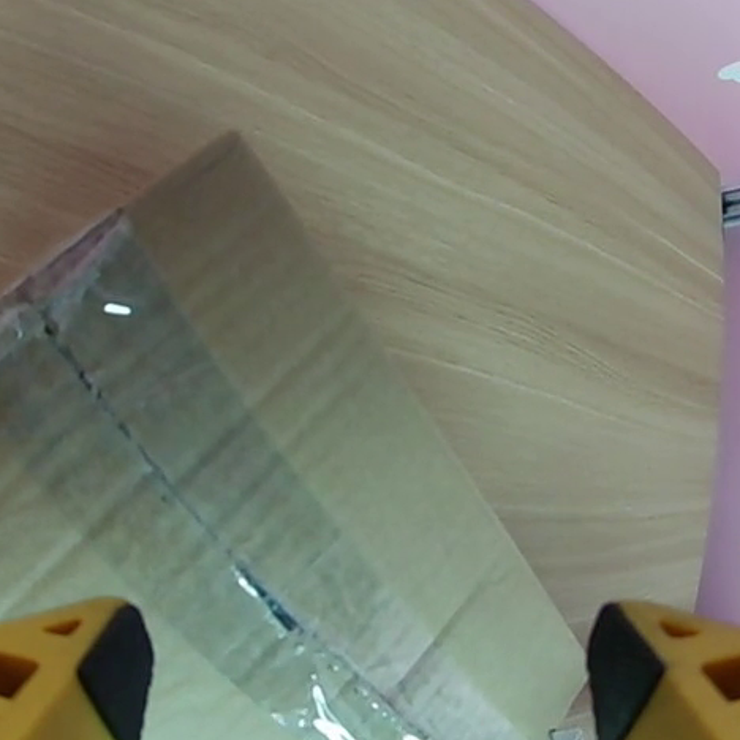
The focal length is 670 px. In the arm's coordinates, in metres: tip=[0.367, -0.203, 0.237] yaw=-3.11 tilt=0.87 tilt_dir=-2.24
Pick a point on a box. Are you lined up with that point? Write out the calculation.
Box: pixel (196, 421)
Where the gripper would land if it went straight down: (205, 557)
Error right in the image ~ -0.001 m
Error up in the image ~ 0.031 m
Image right, in the arm's axes = (cos(yaw), sin(yaw)) = (cos(-3.11), sin(-3.11)) = (-1.000, -0.032)
Image up, in the arm's axes = (-sin(yaw), cos(yaw)) = (0.032, -1.000)
Move = error right * image right + error up * image up = -0.001 * (-1.000, -0.032) + 0.031 * (0.032, -1.000) = (0.002, -0.031) m
Target = tip + move = (0.367, -0.203) + (0.002, -0.031) = (0.369, -0.234) m
Distance to move = sqrt(0.002**2 + (-0.031)**2) = 0.031 m
Lined up (within 0.02 m)? 0.031 >= 0.02, so no
